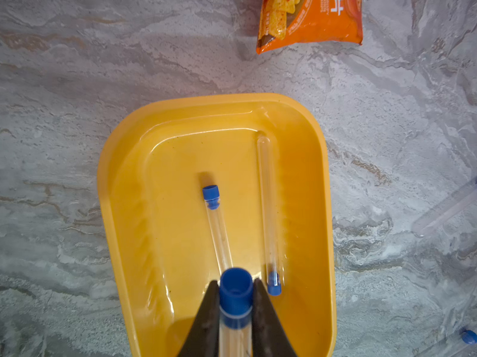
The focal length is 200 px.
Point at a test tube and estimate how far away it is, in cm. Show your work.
Pixel: (263, 143)
Edges: (264, 136), (274, 295)
Size in the image = √((274 - 264)² + (295 - 136)²) = 159 px
Real size ≈ 16.1 cm
Depth = focal length · real size / size in the image = 200 · 16.1 / 159 = 20.3 cm
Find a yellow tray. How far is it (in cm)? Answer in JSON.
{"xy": [182, 145], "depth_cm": 19.0}
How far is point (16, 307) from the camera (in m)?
0.173
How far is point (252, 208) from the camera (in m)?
0.214
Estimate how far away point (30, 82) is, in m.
0.159
